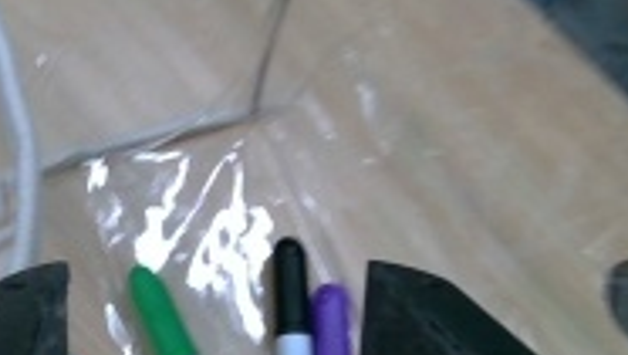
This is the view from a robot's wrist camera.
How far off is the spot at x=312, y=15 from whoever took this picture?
~419 mm
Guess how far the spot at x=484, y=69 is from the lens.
~435 mm
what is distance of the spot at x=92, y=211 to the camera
~324 mm
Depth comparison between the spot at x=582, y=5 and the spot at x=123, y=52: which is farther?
the spot at x=582, y=5
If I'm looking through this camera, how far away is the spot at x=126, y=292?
~311 mm
